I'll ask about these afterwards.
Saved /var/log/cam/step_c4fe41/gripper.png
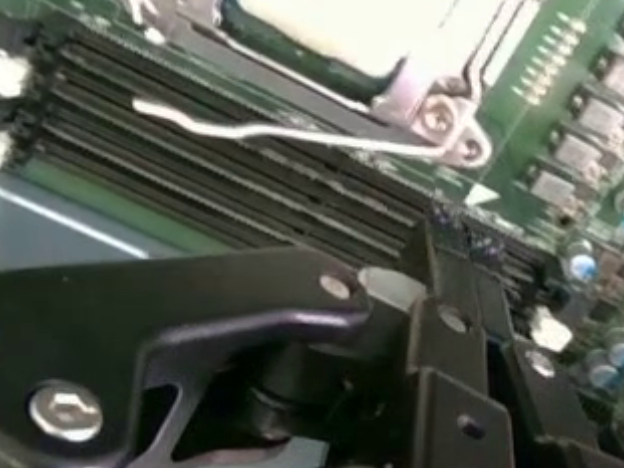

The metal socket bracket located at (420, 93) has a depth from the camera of 18.9 centimeters.
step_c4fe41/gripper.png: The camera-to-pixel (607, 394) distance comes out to 23.1 centimeters.
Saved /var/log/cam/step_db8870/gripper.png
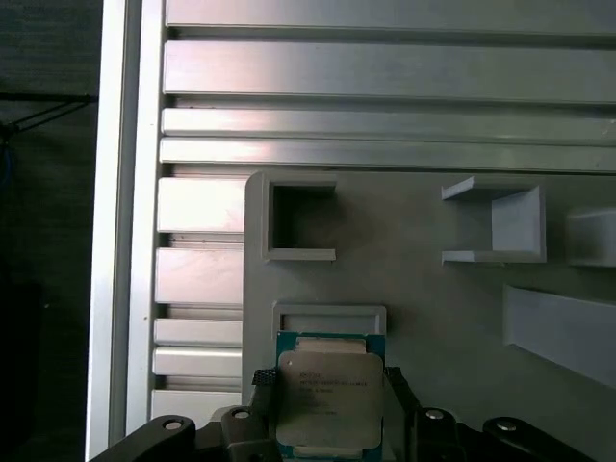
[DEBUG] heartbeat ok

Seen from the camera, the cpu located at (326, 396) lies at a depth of 15.1 centimeters.
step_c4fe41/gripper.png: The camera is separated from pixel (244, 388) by 10.7 centimeters.
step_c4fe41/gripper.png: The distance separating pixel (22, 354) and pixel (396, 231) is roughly 14.5 centimeters.
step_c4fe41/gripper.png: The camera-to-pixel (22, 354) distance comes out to 7.7 centimeters.
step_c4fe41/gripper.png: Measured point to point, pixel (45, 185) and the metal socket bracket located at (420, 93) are 10.2 centimeters apart.
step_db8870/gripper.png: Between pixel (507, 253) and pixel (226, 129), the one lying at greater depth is pixel (226, 129).
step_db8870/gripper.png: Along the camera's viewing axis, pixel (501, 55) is 21.6 centimeters out.
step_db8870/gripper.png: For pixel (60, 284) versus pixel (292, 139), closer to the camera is pixel (292, 139).
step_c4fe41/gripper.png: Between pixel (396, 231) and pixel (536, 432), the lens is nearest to pixel (536, 432).
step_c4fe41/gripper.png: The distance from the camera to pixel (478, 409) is 9.4 centimeters.
